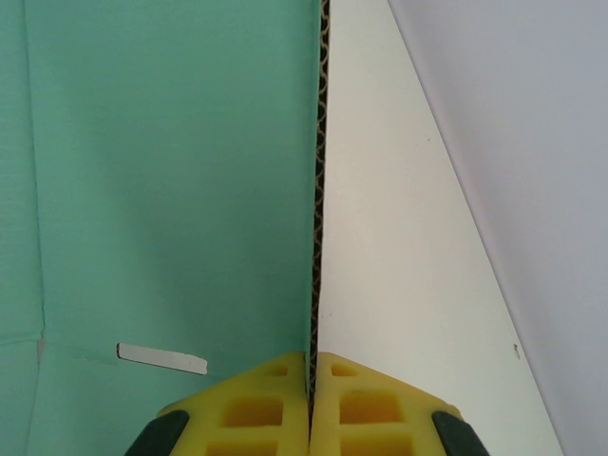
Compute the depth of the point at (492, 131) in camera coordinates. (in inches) It's 17.8 inches away.
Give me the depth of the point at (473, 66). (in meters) The camera is 0.443 meters from the point at (473, 66).
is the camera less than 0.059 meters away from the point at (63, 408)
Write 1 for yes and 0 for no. 0
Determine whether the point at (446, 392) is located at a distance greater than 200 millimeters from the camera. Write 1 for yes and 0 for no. 1
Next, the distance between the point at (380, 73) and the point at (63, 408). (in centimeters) I get 36.5 centimeters.
